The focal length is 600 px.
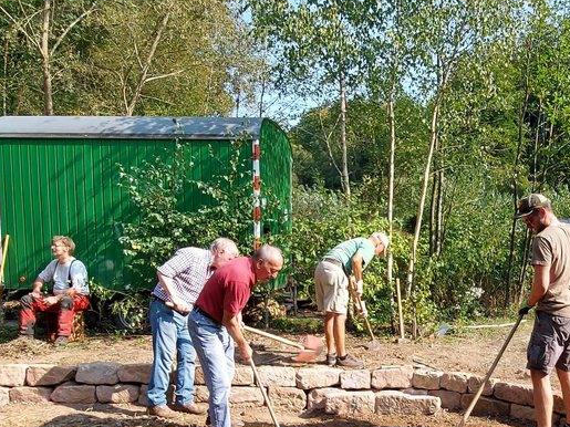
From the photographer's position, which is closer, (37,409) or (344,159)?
(37,409)

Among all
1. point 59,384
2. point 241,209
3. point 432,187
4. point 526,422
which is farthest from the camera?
point 432,187

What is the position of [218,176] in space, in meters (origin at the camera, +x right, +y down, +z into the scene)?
(-0.82, -0.44, 7.88)

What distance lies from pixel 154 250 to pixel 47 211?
1.64 m

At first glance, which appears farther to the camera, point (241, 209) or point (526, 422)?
point (241, 209)

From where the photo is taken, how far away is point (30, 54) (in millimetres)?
14680

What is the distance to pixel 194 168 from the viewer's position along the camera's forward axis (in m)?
7.91

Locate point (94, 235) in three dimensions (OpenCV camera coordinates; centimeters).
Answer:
(-243, 32, 801)

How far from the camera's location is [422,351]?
21.5 feet

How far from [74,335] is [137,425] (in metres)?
2.79

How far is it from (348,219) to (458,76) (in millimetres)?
2476

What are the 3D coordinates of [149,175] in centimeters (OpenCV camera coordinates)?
(-168, -45, 787)

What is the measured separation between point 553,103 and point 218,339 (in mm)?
6238

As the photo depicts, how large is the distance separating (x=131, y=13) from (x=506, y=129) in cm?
923

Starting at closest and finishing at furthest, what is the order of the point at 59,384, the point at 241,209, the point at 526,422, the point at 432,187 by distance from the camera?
the point at 526,422, the point at 59,384, the point at 241,209, the point at 432,187

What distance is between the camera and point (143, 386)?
5343mm

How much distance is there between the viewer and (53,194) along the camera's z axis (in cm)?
808

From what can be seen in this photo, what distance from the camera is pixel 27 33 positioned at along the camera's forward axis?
13666mm

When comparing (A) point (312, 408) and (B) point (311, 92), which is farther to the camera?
(B) point (311, 92)

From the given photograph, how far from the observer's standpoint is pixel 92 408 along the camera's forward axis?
5.29 metres

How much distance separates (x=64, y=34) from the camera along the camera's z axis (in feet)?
44.4

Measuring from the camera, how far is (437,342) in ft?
23.0

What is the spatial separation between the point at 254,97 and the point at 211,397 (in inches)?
578
